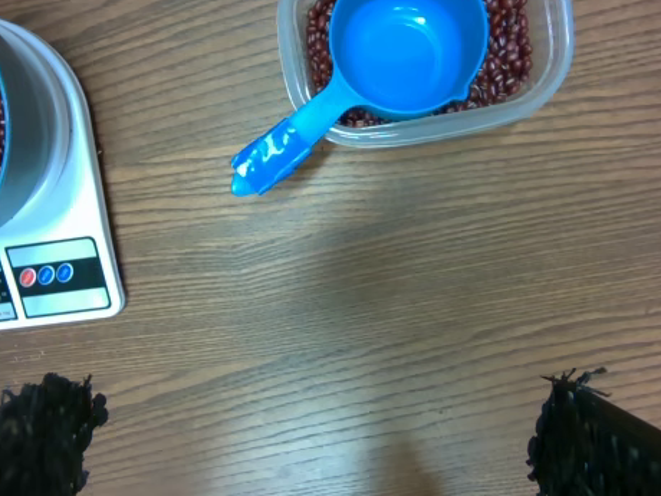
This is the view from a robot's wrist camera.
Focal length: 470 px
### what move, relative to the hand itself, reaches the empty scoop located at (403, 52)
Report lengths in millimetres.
50 millimetres right, 54 millimetres up, 238 millimetres forward

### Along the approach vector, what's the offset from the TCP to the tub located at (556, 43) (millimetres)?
About 208 millimetres

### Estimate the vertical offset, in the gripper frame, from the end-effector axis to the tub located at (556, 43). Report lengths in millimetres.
61 millimetres up

